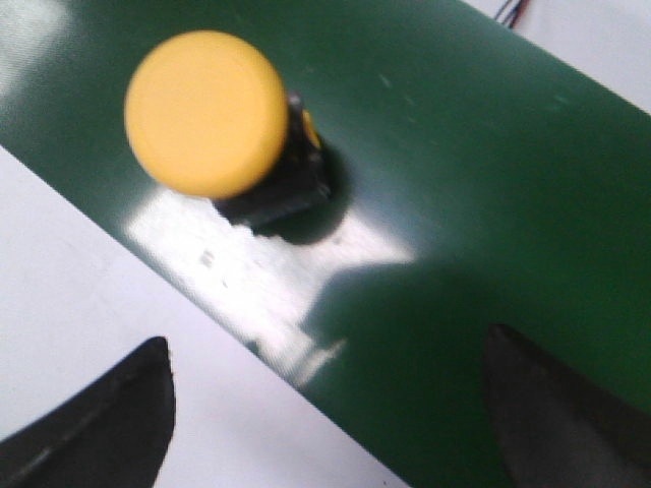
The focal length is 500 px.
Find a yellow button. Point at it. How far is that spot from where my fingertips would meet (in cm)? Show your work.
Where the fingertips would meet: pixel (331, 368), depth ≈ 11.7 cm
Yellow button: pixel (206, 114), depth ≈ 9.0 cm
Ahead = object depth - fingertip depth = 9.0 - 11.7 = -2.7 cm
Right of the fingertips ≈ -2.3 cm
Down from the fingertips ≈ -5.3 cm
Total distance = √(ahead² + right² + down²) = √((-2.7)² + (-2.3)² + (-5.3)²) = 6.4 cm
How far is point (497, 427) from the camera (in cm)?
10.8
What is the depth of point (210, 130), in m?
0.090
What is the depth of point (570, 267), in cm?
16.8
